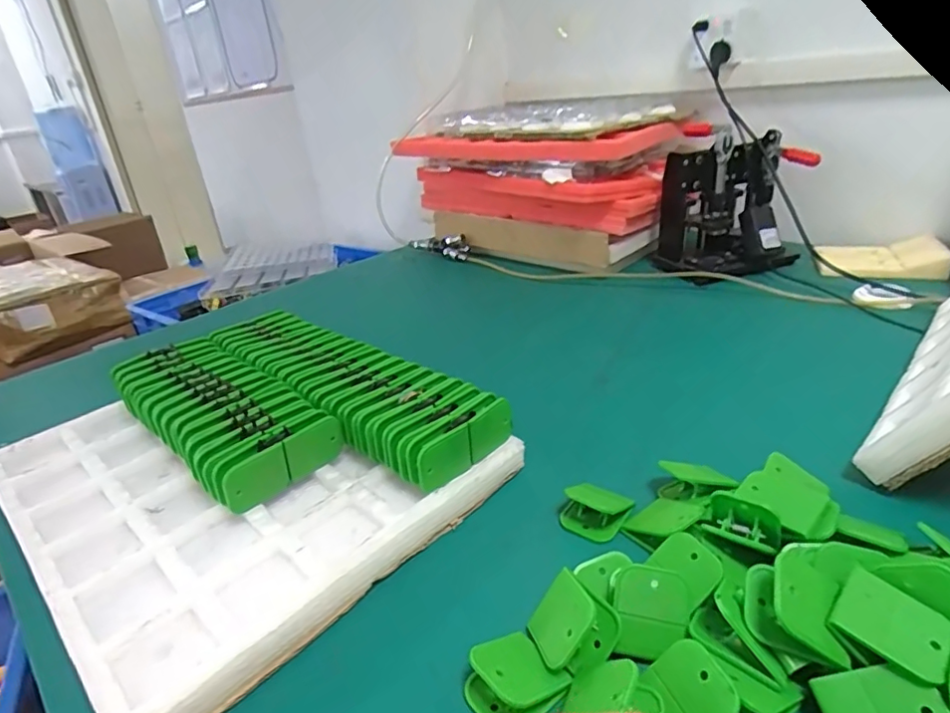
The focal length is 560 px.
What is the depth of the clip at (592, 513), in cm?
45.6
